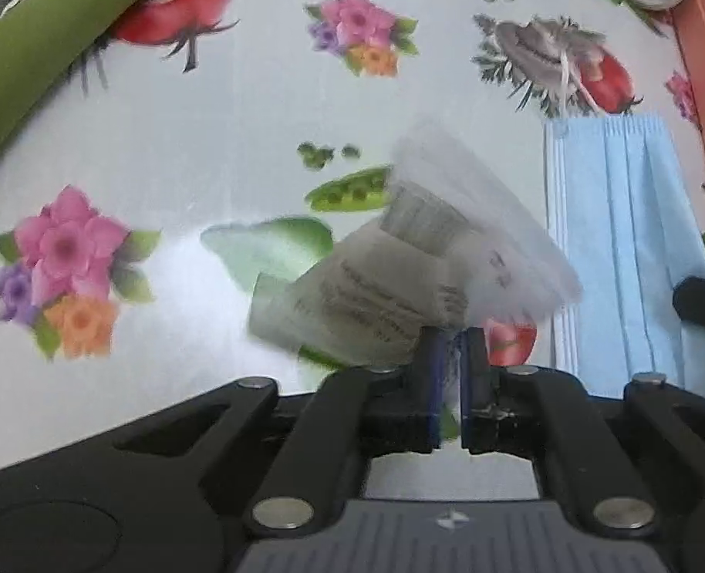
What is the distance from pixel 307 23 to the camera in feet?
0.812

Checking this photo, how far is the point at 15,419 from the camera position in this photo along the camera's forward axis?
15.6cm

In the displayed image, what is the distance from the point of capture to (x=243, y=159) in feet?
0.696

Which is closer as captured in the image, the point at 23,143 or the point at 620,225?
the point at 23,143

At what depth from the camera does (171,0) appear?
0.225 metres

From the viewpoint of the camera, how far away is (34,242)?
0.175 m

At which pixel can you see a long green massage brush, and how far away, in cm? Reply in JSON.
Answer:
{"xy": [95, 9], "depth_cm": 19.2}

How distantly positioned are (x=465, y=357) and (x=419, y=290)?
33 mm

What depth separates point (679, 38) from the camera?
37.5cm

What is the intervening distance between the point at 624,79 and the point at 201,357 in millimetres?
304

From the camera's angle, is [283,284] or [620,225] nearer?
[283,284]

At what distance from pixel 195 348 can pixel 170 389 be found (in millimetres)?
16

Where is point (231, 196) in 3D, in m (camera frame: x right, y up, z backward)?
(-0.044, 0.032, -0.206)

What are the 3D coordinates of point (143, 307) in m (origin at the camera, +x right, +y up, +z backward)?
(-0.069, -0.008, -0.182)

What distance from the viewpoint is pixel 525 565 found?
0.173 ft

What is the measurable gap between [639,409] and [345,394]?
0.159ft

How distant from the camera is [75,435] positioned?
162mm

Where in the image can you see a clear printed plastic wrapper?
[426, 248]

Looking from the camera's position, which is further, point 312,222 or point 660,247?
point 660,247
